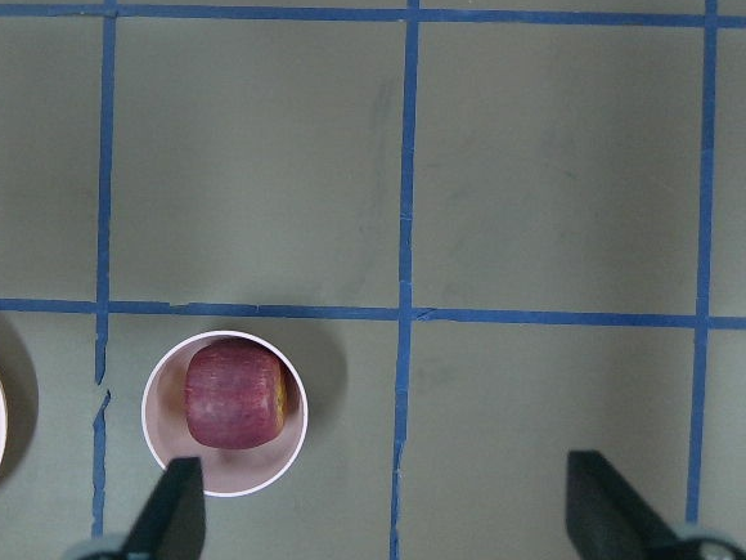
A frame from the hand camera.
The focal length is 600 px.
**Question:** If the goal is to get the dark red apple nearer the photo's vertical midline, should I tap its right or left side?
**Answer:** Left.

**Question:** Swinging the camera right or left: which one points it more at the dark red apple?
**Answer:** Left.

